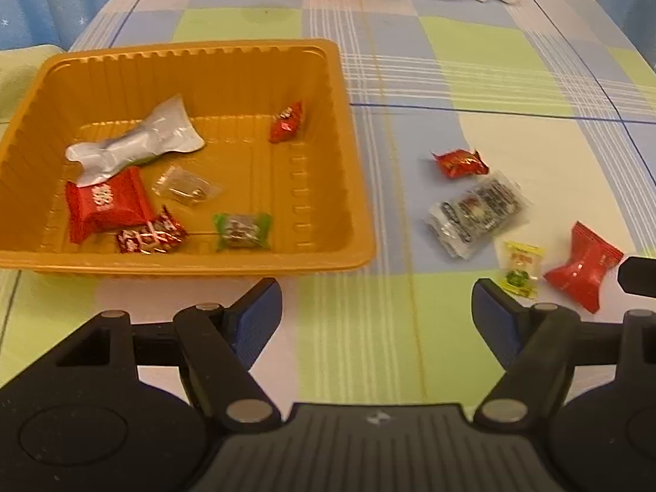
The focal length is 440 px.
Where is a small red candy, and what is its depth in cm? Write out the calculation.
Position in the image: (459, 163)
Opposite edges: (437, 167), (482, 160)
Span in pixels = sqrt((482 - 437)^2 + (167 - 160)^2) = 46 px
Real span: about 4.0 cm
Depth = focal length * real span / span in pixels = 440 * 4.0 / 46 = 38.3 cm
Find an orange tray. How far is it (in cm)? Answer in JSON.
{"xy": [324, 67], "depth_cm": 34.7}
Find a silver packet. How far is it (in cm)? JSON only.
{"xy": [138, 146], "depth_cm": 30.6}
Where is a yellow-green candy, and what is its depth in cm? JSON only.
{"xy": [522, 267], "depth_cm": 31.2}
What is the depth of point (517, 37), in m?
0.55
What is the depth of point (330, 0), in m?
0.53
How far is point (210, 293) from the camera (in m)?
0.27
